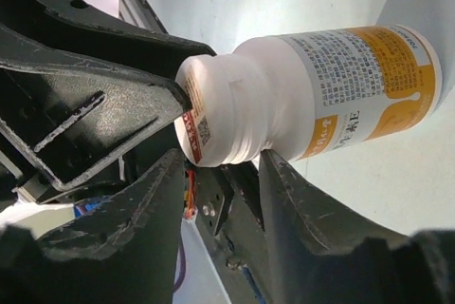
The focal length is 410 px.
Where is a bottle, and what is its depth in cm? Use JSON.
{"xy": [308, 93], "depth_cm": 14.2}
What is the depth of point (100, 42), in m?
0.182
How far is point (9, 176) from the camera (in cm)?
28.4
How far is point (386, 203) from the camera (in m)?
0.211
